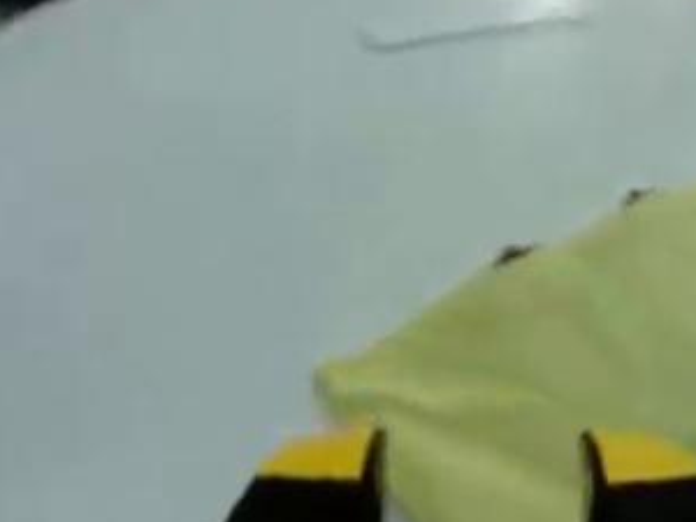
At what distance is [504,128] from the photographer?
372 millimetres

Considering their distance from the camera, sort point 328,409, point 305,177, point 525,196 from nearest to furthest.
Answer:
point 328,409
point 525,196
point 305,177

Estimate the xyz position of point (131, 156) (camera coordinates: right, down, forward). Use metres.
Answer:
(-0.189, -0.082, 0.386)

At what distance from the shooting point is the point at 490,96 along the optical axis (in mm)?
404

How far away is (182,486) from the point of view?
21.7 centimetres

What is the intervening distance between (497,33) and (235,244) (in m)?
0.377

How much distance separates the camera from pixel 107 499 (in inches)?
8.35

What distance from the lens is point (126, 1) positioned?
665 mm

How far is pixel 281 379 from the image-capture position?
25.1cm

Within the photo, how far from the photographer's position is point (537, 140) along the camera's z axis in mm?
359

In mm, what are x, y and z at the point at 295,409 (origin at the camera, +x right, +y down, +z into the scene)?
(-29, 73, 240)

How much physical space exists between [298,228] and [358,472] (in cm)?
23.7

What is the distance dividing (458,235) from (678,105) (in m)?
0.296

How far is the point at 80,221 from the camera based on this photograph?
342 millimetres

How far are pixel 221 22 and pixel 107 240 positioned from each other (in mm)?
357

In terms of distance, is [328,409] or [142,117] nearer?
[328,409]

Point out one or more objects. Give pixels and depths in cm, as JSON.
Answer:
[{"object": "garment", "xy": [646, 379], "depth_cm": 22.1}, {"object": "white table", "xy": [182, 170], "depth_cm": 36.7}]

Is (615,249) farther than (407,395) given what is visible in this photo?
Yes
